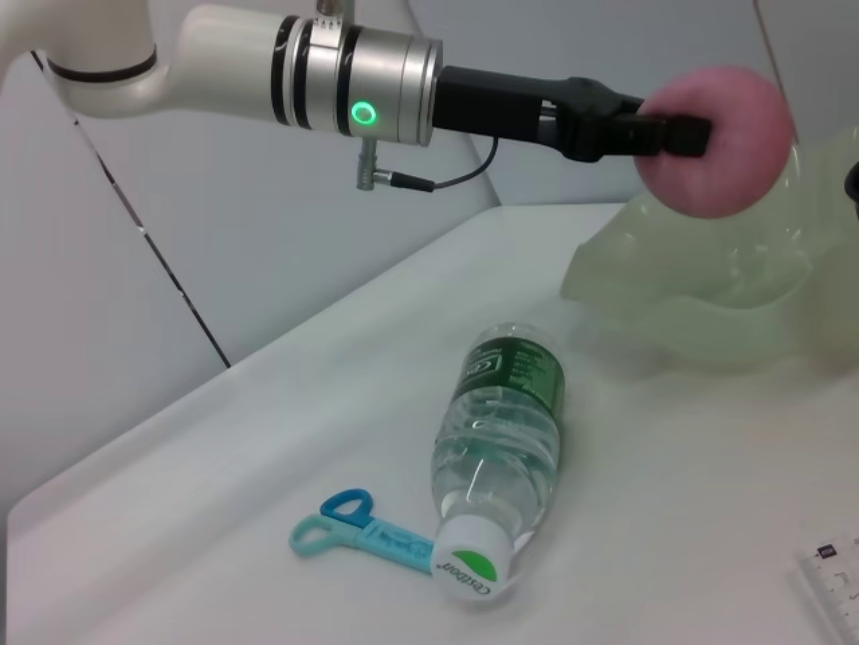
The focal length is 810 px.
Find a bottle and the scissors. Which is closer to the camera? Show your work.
Bottle: pixel (497, 453), depth ≈ 36.4 cm
Scissors: pixel (356, 530), depth ≈ 43.6 cm
Depths: 36.4 < 43.6
Answer: bottle
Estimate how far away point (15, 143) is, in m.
0.75
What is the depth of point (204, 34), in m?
0.41
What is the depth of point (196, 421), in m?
0.73
